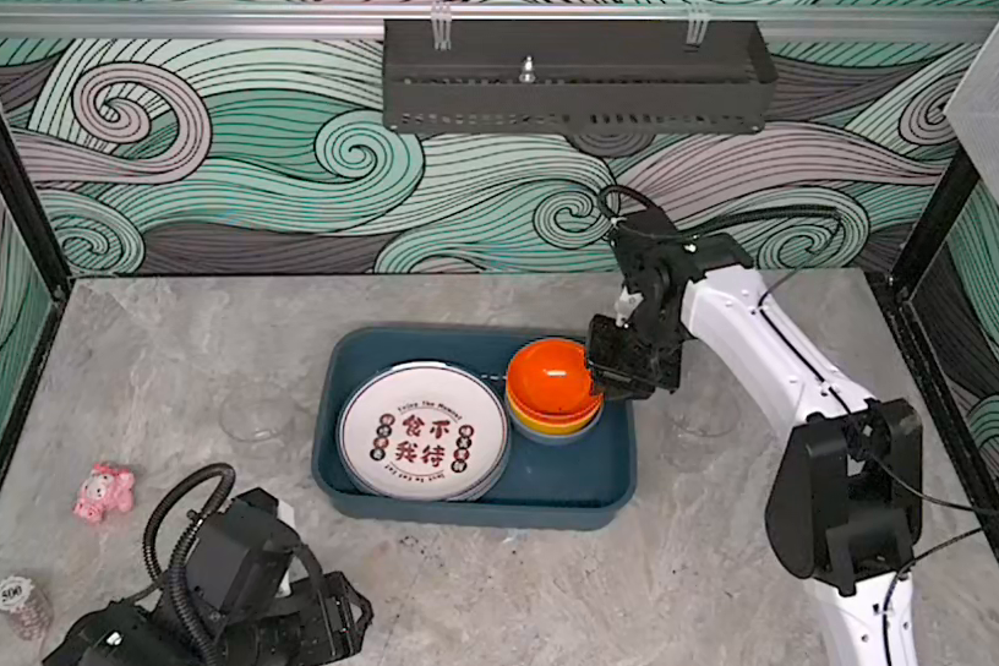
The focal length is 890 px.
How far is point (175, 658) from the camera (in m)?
0.535
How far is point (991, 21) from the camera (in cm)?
94.6
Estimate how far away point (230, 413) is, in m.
1.071
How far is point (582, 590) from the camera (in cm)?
94.6
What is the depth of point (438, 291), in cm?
124.4
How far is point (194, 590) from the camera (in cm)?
58.2
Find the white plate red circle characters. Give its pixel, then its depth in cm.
(427, 431), 104.4 cm
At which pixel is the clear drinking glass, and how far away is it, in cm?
(258, 426), 104.6 cm
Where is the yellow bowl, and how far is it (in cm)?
(541, 431), 102.4 cm
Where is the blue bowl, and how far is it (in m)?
(529, 434), 1.027 m
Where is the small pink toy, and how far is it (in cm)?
(108, 487), 98.5 cm
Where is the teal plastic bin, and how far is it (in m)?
(413, 421), 1.055 m
